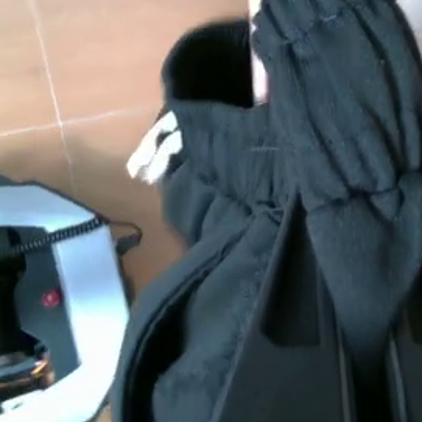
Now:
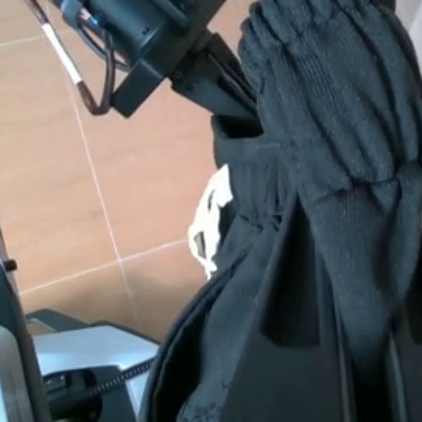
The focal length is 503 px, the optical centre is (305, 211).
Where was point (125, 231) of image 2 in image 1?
[68, 92]
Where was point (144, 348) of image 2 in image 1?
[76, 213]
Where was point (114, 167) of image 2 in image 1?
[61, 20]
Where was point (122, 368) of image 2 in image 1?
[48, 230]
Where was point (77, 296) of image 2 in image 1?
[11, 155]
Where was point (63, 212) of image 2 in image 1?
out of view
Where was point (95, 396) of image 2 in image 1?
[19, 255]
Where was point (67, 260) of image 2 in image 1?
[2, 116]
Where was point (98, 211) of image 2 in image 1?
[40, 66]
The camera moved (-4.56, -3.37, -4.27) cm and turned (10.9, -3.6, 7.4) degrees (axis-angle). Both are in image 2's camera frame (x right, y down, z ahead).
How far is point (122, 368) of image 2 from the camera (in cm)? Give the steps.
In image 1: (48, 230)
Lens distortion: small
Corrected for the turn = (48, 230) rotated by (-10.9, 3.6, -7.4) degrees = (90, 357)
Shift in x = 90 - 122 = -32 px
Pixels from centre = 90 - 305 = -215 px
Depth = (focal length * move right - pixels from centre * move ahead) / shift = (503 * (-4.56) - (-215) * (-4.27)) / (-32) = (-2293.68 - 918.05) / (-32) = -3211.73 / (-32) = 100.4 cm
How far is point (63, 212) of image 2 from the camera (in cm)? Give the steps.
In image 1: out of view, so can't triangulate
Depth by eye ≈ 136.1 cm
